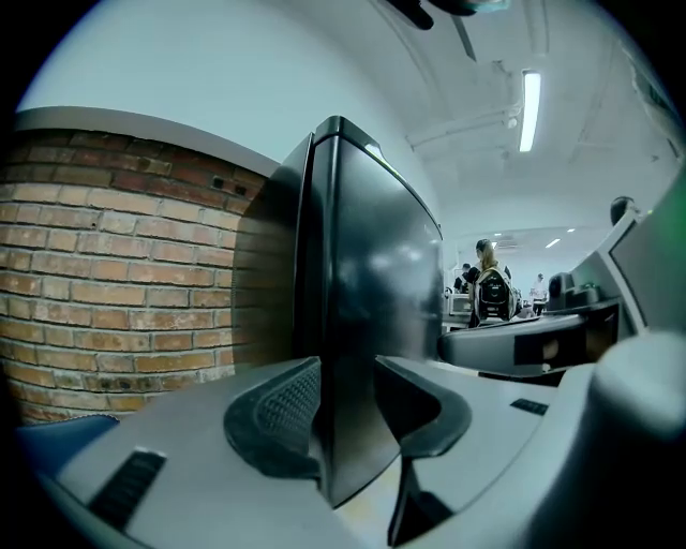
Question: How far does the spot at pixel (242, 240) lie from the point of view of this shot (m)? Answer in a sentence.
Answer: It's 0.245 metres away.

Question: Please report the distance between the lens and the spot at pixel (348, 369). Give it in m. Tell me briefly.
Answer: Maybe 0.110 metres.

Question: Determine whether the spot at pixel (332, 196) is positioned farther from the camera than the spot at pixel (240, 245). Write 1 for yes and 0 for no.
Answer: 0

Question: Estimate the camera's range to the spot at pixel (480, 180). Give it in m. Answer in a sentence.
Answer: It's 2.175 metres away.

